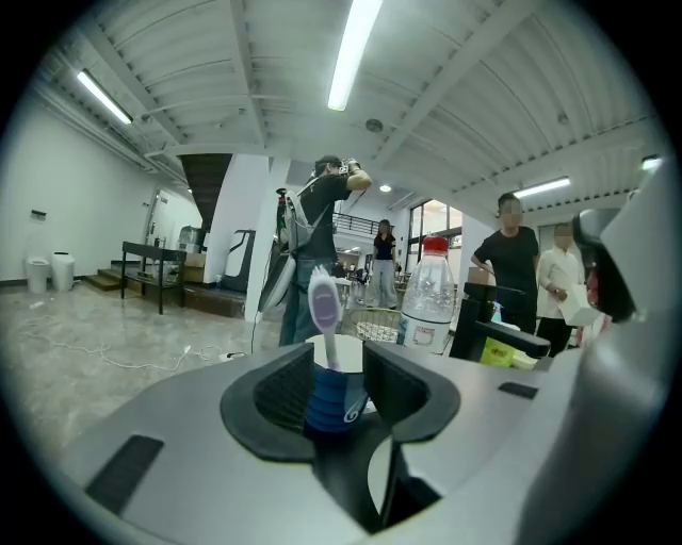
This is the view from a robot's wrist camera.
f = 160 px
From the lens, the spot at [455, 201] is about 2.87 m away.
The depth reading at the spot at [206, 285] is 2.14 m.
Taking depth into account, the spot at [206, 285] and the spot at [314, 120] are 2.95 m apart.
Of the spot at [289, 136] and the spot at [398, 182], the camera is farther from the spot at [398, 182].
